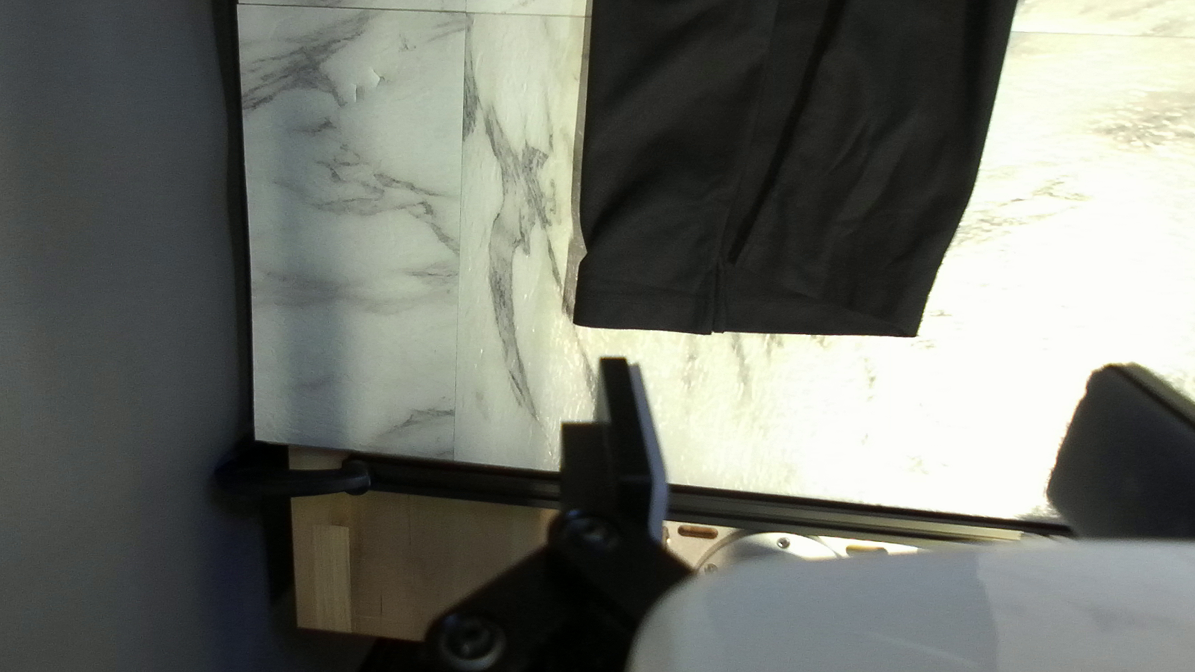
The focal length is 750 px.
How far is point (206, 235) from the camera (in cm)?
51.9
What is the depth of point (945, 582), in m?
0.074
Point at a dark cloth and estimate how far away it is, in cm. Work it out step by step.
Location: (788, 113)
Edge pixels: (582, 161), (976, 168)
Apparent span = √((976 - 582)² + (168 - 161)²) = 394 px
True span ≈ 24.2 cm
Distance = focal length × true span / apparent span = 750 × 24.2 / 394 = 46.1 cm
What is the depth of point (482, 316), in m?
0.535
